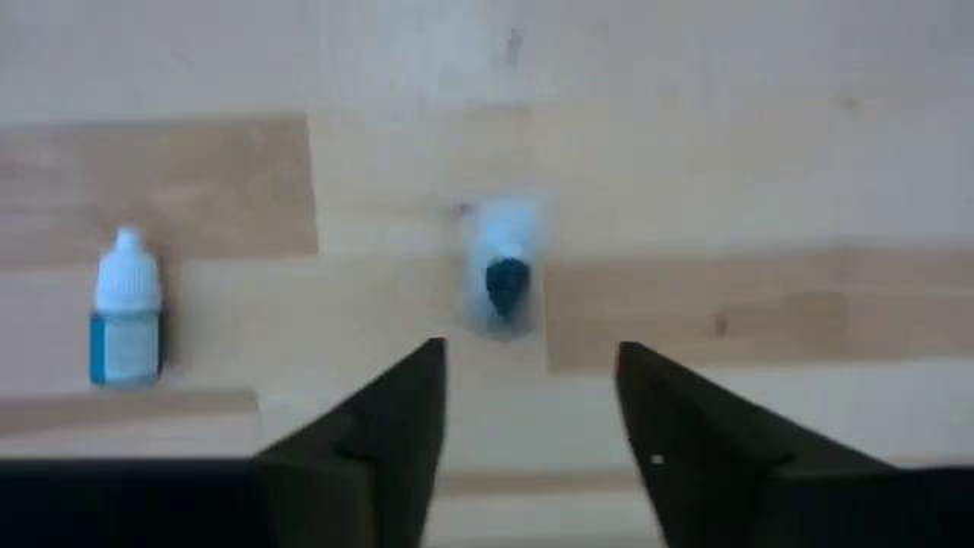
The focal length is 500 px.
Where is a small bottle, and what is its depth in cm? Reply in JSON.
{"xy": [127, 356], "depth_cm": 15.1}
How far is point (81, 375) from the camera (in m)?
0.170
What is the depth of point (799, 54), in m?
0.155
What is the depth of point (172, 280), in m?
0.165
